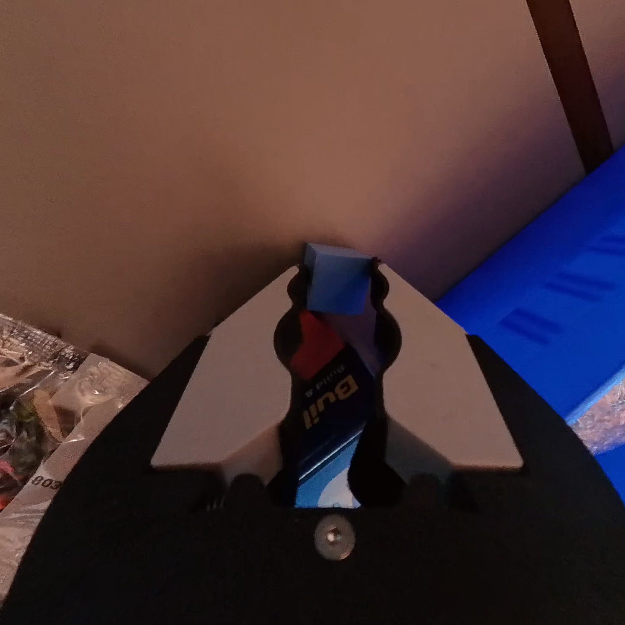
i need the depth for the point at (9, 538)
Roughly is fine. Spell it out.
Eighteen centimetres.
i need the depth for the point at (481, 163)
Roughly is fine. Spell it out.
Sixteen centimetres.
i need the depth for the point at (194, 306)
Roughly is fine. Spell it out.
Sixteen centimetres.
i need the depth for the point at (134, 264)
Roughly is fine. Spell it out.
Fifteen centimetres.
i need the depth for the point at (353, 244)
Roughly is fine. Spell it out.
Seventeen centimetres.
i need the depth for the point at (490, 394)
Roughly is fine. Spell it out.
Seven centimetres.
